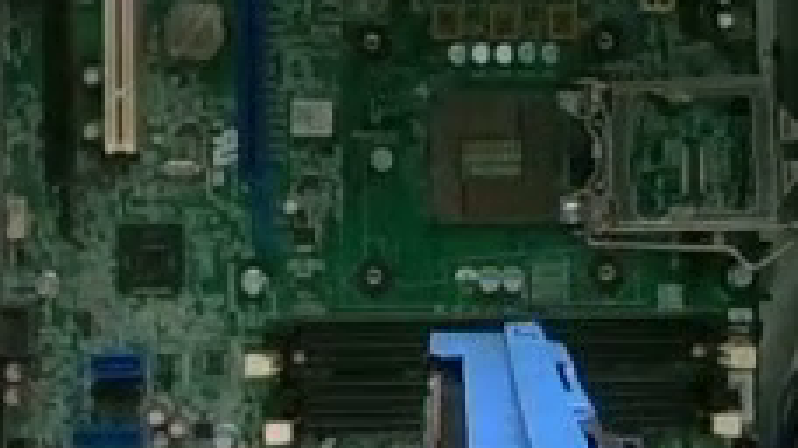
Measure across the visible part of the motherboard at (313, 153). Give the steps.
Actual size ≈ 24.5 cm
Endpoints: (5, 153), (782, 153)
Apparent size = 782 - 5 = 777 px
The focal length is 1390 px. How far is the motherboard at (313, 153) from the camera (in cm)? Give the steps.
Depth = focal length · actual size / apparent size = 1390 · 24.5 / 777 = 43.8 cm
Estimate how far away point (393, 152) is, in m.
0.445
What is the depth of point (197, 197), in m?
0.444
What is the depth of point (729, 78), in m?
0.438
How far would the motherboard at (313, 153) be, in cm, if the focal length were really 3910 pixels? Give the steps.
Depth = focal length · actual size / apparent size = 3910 · 24.5 / 777 = 123.3 cm
